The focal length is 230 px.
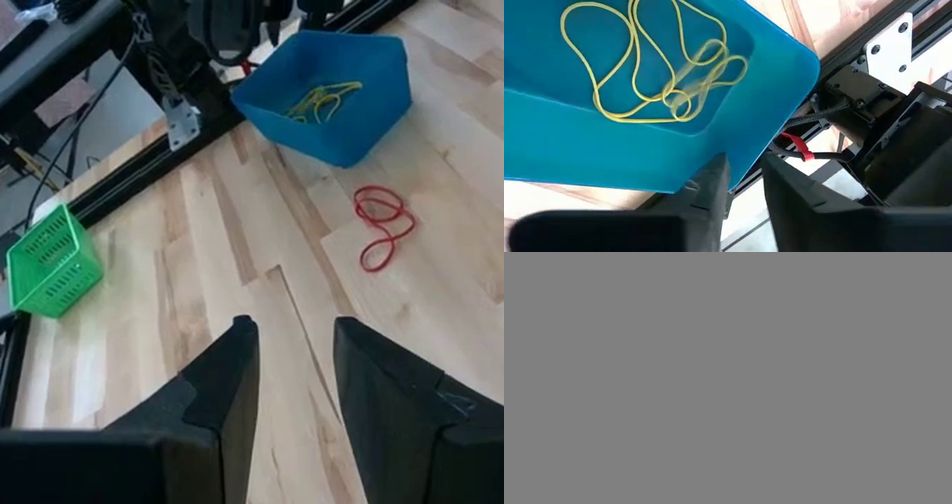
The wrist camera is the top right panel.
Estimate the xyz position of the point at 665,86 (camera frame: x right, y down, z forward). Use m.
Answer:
(-0.050, -0.031, 0.185)

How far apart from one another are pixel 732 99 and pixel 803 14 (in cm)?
9.2

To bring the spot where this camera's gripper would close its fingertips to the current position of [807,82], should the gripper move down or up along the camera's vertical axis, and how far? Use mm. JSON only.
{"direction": "up", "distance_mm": 47}

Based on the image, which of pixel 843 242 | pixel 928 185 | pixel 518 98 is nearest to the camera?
pixel 843 242

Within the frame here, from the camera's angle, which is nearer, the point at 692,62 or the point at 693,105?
the point at 692,62

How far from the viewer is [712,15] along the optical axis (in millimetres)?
164

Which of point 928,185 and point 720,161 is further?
point 928,185

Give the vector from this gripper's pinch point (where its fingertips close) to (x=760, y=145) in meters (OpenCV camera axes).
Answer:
(0.015, -0.002, 0.068)

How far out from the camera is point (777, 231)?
8.3 cm

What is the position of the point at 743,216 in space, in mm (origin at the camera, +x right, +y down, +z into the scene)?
(25, 133, 332)

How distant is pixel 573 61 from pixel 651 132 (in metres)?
0.077

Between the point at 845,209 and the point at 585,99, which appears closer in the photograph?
the point at 845,209

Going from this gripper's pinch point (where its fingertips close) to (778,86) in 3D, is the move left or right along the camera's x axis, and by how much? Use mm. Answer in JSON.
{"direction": "right", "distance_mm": 29}

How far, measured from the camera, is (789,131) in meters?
0.254

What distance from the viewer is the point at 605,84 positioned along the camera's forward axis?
169 millimetres

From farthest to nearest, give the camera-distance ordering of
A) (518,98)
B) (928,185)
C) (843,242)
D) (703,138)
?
1. (703,138)
2. (518,98)
3. (928,185)
4. (843,242)

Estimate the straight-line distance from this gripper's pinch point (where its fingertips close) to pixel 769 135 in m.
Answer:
0.068

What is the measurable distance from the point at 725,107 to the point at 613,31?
0.106 meters

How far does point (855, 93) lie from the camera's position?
187mm

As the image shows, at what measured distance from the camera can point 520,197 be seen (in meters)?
0.204

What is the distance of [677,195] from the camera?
0.065 meters

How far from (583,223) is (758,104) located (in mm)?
163

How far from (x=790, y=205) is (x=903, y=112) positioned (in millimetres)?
142

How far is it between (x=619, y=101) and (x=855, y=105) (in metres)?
0.194

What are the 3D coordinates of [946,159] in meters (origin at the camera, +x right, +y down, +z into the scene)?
(0.119, 0.018, 0.122)

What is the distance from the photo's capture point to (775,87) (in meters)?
0.175

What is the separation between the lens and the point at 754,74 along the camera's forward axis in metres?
0.191
